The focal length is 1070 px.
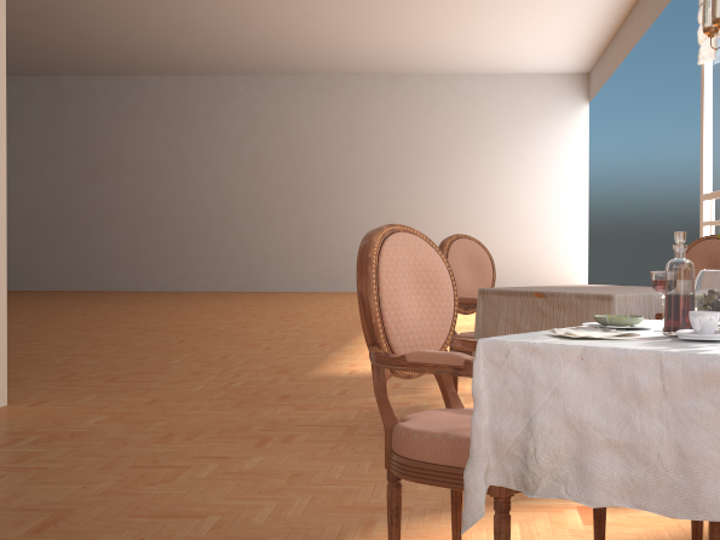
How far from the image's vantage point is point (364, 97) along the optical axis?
1970 centimetres

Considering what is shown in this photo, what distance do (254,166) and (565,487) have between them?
1816cm

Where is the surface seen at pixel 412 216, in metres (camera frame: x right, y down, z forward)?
(0.96, -0.99, 19.67)

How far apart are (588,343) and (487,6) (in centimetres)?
1245

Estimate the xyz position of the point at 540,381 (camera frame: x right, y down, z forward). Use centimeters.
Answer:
(36, 22, 213)

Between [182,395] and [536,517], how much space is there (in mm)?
3276

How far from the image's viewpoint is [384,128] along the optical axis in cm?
1968

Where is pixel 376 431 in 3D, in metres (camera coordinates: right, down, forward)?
(0.08, 0.76, 5.03)

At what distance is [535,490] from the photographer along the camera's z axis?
2.13m

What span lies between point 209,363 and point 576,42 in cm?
1043

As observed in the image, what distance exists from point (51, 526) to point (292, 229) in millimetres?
16601

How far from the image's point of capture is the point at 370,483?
3.94m

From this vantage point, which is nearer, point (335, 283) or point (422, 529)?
point (422, 529)

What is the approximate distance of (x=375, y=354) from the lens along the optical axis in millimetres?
2640

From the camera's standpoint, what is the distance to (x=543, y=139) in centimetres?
1937

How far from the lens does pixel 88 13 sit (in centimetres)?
1480

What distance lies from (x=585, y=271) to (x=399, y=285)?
1704 cm

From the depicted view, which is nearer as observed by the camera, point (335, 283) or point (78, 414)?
point (78, 414)

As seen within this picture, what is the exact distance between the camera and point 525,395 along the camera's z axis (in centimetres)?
216

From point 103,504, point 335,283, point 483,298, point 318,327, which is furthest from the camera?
point 335,283

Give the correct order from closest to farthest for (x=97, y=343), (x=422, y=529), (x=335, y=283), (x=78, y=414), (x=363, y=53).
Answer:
(x=422, y=529) → (x=78, y=414) → (x=97, y=343) → (x=363, y=53) → (x=335, y=283)

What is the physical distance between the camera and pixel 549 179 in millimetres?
19375

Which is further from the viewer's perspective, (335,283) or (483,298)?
(335,283)
